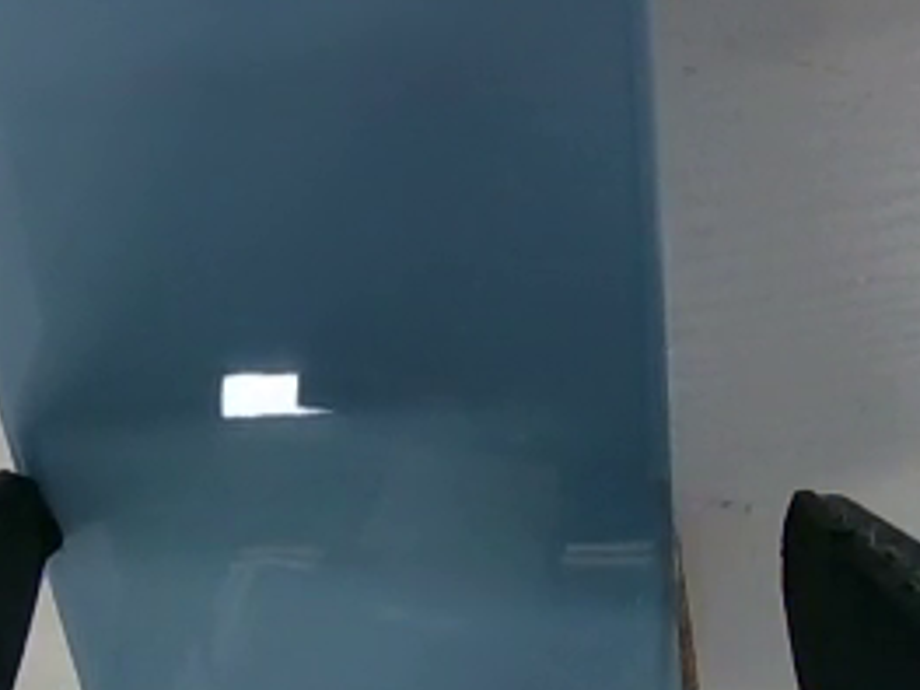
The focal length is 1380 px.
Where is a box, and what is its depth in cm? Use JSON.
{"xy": [302, 348], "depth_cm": 14.1}
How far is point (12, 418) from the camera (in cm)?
14.8
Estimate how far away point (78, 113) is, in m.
0.131
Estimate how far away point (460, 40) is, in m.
0.125
